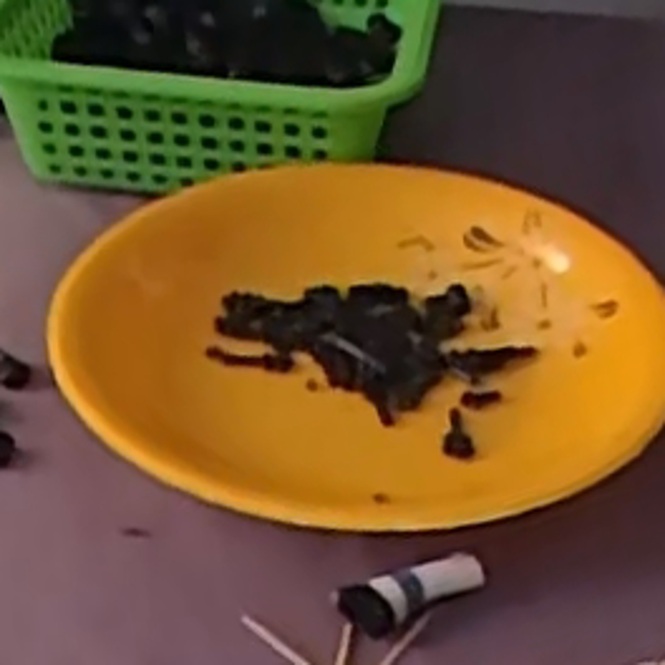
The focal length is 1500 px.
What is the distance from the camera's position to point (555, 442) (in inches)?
22.40

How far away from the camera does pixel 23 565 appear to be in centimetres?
53.0

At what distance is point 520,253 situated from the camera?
67.6cm

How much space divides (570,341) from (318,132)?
156 mm

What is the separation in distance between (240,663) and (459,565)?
8.4cm

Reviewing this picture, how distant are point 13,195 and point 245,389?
0.704 feet

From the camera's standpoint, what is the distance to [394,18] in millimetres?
916

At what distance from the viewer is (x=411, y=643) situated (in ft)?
1.644

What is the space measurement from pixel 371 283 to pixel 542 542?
0.175 metres

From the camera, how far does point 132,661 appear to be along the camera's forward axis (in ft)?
1.605

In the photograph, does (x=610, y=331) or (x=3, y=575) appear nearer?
(x=3, y=575)

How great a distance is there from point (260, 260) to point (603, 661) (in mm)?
243

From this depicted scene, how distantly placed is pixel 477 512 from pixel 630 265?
174 millimetres

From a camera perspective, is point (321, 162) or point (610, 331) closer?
point (610, 331)

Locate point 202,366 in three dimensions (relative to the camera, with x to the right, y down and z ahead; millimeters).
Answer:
(-53, 14, 618)

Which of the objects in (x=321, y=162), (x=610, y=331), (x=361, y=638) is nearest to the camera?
(x=361, y=638)

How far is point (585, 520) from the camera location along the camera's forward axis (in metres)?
0.568

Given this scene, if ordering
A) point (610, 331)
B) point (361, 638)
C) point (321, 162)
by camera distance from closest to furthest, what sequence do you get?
point (361, 638) → point (610, 331) → point (321, 162)

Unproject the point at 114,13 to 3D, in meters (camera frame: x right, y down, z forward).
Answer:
(-0.115, -0.169, 0.799)

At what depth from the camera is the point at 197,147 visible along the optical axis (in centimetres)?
72.1

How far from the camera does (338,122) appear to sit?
2.270 ft

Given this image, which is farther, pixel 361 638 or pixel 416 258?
pixel 416 258

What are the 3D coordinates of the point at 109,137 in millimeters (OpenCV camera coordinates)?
(-106, -93, 720)
